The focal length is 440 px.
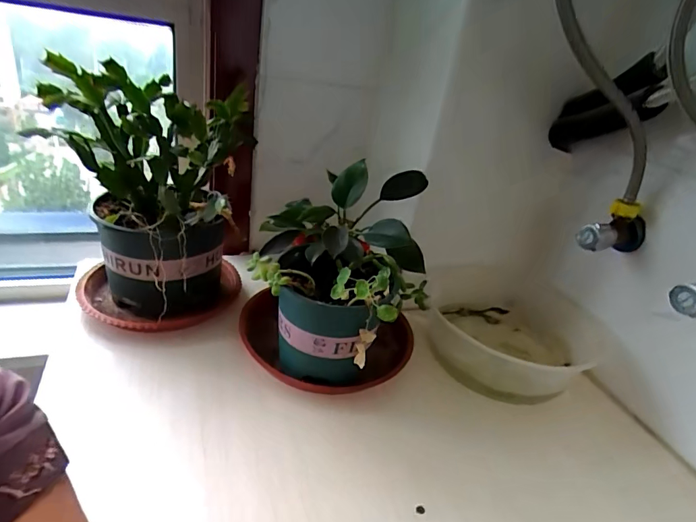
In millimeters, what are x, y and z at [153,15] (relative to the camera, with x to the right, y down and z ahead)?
(-279, -352, 627)

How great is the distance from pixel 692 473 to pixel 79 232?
1250 mm

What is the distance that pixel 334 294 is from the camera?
1.327ft

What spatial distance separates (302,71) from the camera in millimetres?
639

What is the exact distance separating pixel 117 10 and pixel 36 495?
63.7 centimetres

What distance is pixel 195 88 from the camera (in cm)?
81.2

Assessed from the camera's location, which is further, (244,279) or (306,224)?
(244,279)

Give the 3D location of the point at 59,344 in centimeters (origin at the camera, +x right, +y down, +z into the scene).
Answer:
(-55.0, 16.0, 83.5)

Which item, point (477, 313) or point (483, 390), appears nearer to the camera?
point (483, 390)

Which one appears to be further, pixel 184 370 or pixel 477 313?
pixel 477 313

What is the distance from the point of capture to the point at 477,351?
20.18 inches

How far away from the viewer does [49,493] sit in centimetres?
27.3

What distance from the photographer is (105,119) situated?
1.689 feet

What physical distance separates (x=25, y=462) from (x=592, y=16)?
2.336ft

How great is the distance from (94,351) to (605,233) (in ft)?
2.890

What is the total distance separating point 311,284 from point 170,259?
192mm

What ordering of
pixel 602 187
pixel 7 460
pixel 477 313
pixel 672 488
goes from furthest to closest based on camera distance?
1. pixel 477 313
2. pixel 602 187
3. pixel 672 488
4. pixel 7 460

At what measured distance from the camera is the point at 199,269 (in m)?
0.575

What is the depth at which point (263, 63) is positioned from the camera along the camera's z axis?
63.6cm

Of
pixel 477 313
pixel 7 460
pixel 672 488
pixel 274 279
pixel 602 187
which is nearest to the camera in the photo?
pixel 7 460

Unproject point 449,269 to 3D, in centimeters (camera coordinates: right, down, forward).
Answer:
(15.6, 1.3, 67.4)

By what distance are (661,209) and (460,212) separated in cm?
23.5

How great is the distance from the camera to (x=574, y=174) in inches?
23.89
